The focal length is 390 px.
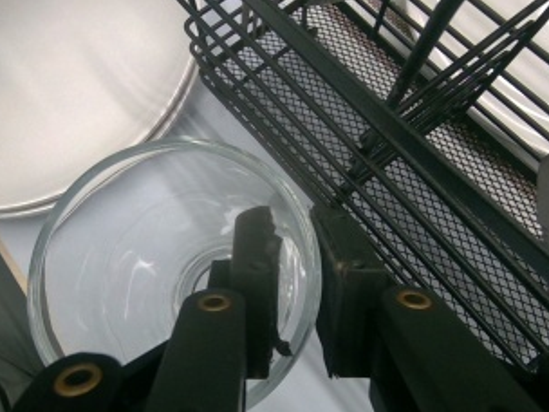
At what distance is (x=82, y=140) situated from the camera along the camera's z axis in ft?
0.647

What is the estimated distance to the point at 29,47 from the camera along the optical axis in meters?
0.220

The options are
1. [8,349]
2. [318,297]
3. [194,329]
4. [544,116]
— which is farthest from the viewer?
[8,349]

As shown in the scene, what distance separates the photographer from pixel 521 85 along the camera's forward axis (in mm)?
187

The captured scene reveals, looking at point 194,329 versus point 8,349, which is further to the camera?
point 8,349

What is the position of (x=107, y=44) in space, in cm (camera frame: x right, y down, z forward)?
(-9.5, -9.2, 22.0)

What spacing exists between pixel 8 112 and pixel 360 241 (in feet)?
0.691

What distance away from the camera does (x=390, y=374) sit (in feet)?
0.216

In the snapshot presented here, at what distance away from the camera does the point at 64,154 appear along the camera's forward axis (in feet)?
0.637

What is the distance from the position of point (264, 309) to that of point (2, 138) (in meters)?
0.197

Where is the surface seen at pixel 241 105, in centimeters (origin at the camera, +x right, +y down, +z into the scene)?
(-1.6, -4.8, 18.9)

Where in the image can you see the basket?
(416, 156)

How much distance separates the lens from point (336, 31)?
0.227 metres

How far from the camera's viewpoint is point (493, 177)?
197 millimetres

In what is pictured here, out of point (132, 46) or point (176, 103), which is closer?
point (176, 103)

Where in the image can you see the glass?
(163, 255)

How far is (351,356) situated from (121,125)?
16.5 cm

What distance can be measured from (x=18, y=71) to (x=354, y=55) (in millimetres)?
190

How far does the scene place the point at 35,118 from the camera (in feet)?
0.673
